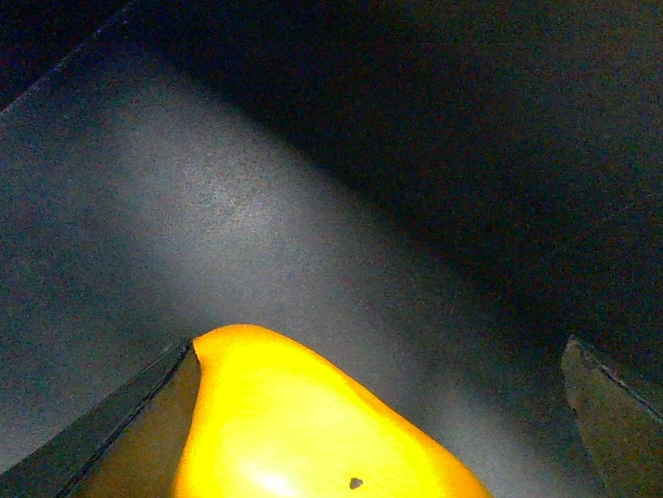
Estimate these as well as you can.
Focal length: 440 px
delta depth point 399,107 vs point 511,396?
1. 9 centimeters 2. 18 centimeters 3. 2 centimeters 4. 4 centimeters

4

delta depth point 89,157 vs the mango at 303,437?
1. 3 centimeters 2. 7 centimeters

2

delta depth point 97,38 vs point 365,497?
1. 6 centimeters 2. 9 centimeters

2

delta depth point 651,135 vs point 121,278?
1. 4 centimeters 2. 6 centimeters

1

What's the length of the vector from point 511,396 to the mango at 303,437?
1. 12 centimeters 2. 18 centimeters 3. 8 centimeters

3

